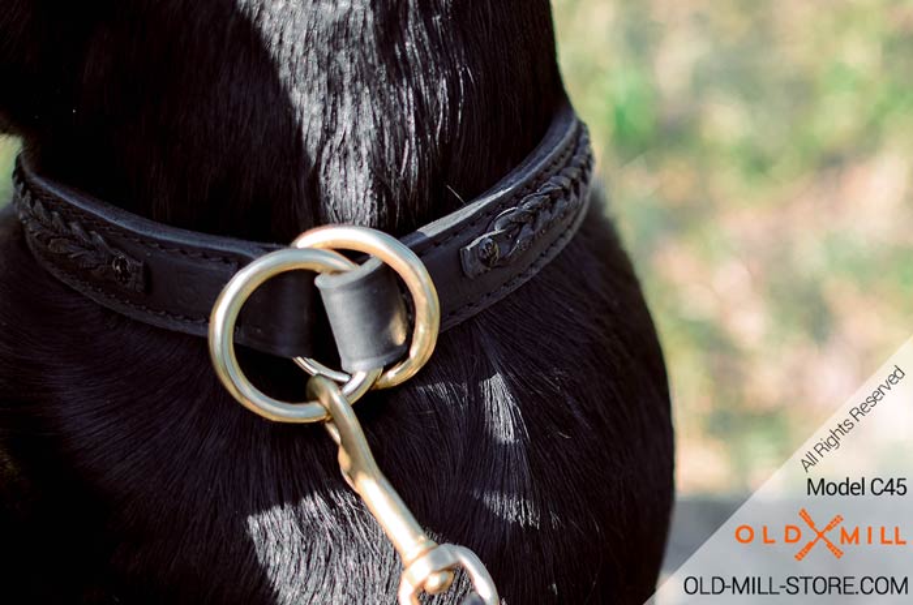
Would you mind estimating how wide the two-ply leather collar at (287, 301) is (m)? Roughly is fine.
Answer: 0.03 meters.
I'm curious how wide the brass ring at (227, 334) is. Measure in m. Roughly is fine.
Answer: 0.05 meters.
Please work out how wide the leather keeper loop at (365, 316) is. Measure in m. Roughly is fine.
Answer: 0.02 meters.
